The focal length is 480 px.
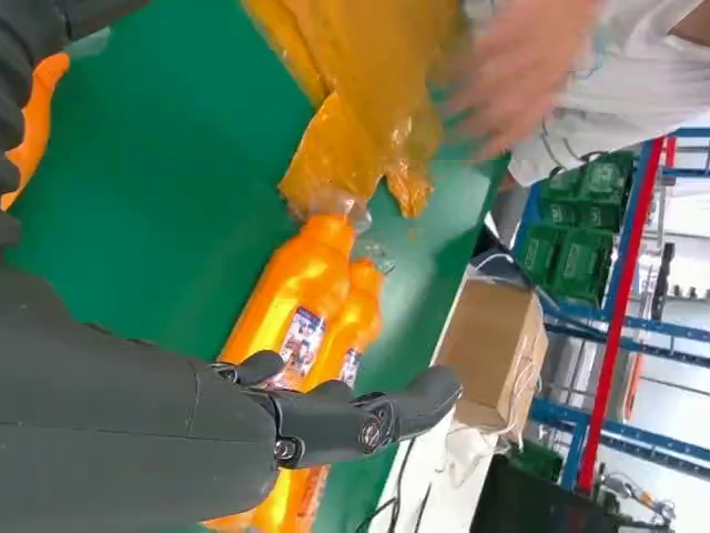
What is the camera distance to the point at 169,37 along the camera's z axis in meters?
0.330

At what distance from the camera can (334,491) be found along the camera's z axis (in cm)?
61.1

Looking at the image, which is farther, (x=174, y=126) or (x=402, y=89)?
(x=402, y=89)

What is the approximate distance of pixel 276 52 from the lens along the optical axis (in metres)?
0.416

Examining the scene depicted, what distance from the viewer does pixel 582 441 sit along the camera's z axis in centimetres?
212.2

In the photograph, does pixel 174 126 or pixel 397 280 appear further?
pixel 397 280

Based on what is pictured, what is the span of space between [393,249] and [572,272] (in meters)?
2.044

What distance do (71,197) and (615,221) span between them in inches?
108.22

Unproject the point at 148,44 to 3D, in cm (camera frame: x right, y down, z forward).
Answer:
(-13.9, -14.8, 31.8)

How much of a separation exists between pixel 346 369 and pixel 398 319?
0.221 metres

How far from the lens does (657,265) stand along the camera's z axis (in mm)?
4978

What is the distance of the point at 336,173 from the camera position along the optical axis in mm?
495

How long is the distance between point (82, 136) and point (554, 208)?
9.050 feet

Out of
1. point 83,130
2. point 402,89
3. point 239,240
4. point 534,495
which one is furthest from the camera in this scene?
point 534,495

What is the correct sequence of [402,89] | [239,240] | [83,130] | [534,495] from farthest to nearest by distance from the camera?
[534,495], [402,89], [239,240], [83,130]

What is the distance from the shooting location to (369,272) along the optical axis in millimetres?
495

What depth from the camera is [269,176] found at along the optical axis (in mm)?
432

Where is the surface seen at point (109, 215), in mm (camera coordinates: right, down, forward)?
(-163, -33, 313)

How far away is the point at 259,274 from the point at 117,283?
0.452 feet

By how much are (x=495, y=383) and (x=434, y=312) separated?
0.477 feet

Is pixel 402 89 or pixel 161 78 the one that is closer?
pixel 161 78

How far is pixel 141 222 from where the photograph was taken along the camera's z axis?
1.094ft

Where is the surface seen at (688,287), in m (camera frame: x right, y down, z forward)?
(3.453, 0.214, 5.005)
